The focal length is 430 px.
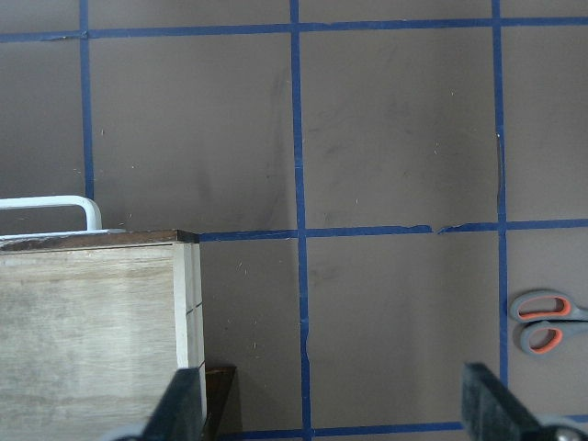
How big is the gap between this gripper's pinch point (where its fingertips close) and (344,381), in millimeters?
388

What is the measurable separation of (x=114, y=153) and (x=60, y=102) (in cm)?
8.6

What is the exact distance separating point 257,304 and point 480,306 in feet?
0.889

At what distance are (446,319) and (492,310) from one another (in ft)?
0.193

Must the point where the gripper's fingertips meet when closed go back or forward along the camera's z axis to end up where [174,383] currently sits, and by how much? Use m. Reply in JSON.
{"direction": "back", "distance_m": 0.027}

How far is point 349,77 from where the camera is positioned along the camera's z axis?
50.5 cm

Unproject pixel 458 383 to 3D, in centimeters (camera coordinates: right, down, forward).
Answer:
(20.1, 19.9, 52.5)

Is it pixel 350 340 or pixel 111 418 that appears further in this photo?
pixel 350 340

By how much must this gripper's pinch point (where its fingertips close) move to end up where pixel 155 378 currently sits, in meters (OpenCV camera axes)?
(-0.134, 0.079, 0.212)

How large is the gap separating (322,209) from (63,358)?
30.4 cm

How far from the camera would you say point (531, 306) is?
0.523m

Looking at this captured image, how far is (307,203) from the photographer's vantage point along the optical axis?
0.510 meters

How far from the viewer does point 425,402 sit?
524 mm

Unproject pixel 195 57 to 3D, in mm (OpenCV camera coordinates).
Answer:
(-117, -193, 498)

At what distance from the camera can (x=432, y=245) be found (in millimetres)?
517

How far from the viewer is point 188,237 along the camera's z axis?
13.70 inches

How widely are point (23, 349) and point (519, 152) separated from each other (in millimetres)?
563

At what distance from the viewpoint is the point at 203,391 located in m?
0.393

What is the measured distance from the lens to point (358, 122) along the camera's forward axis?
50.7cm

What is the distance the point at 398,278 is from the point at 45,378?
37.9 centimetres

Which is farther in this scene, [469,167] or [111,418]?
[469,167]

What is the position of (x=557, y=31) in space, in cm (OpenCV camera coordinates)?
(31.4, -22.9, 50.9)

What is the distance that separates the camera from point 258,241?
1.675ft

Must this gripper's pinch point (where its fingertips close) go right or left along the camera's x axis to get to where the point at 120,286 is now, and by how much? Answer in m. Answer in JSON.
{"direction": "left", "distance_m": 0.166}

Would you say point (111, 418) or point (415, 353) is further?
point (415, 353)
